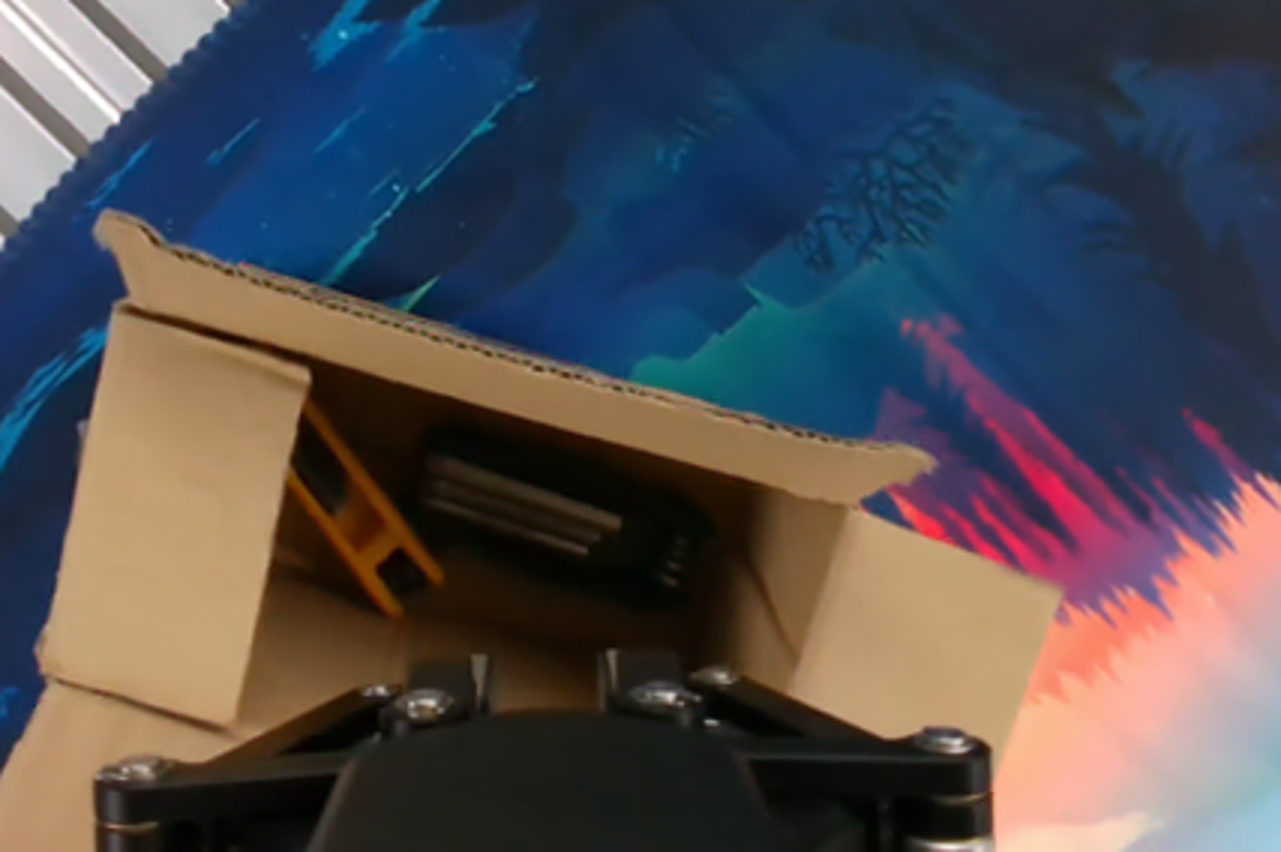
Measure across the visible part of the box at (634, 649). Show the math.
Actual span ≈ 25.9 cm
Edge pixels: (68, 536), (1010, 725)
Span in the image = √((1010 - 68)² + (725 - 536)²) = 961 px
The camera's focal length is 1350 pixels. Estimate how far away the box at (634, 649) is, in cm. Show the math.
Depth = focal length · actual span / span in the image = 1350 · 25.9 / 961 = 36.4 cm
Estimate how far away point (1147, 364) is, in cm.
52.0
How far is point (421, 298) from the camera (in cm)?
51.0
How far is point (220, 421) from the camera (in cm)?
36.4
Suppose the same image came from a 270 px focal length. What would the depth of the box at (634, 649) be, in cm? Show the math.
Depth = focal length · actual span / span in the image = 270 · 25.9 / 961 = 7.3 cm
